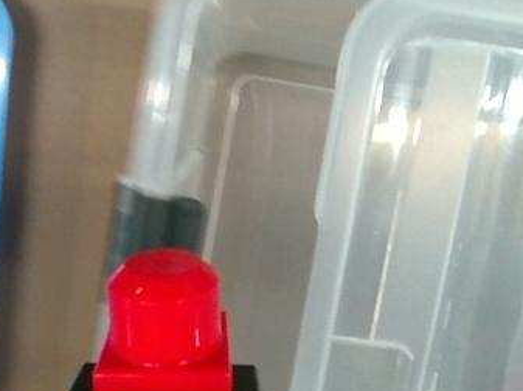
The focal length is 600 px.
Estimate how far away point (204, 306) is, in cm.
13.3
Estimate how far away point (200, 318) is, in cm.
13.3
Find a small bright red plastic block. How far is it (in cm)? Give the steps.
Position in the image: (163, 368)
Endpoints: (93, 380), (232, 380)
Size in the image = 232 - 93 = 139 px
Physical size: about 3.0 cm
Depth = focal length * physical size / size in the image = 600 * 3.0 / 139 = 12.9 cm
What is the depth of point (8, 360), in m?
0.433
